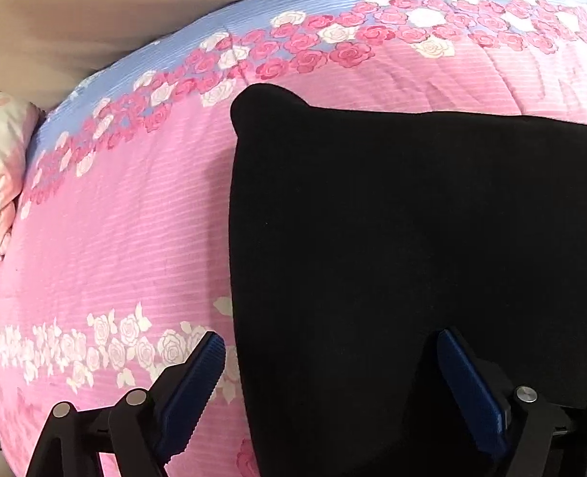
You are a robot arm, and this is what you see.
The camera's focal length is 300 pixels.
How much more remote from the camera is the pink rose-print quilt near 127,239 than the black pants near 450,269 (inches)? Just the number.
3.5

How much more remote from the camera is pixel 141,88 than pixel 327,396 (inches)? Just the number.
6.9

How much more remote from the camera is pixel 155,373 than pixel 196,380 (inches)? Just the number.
2.8

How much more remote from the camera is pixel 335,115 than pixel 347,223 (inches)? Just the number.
0.9

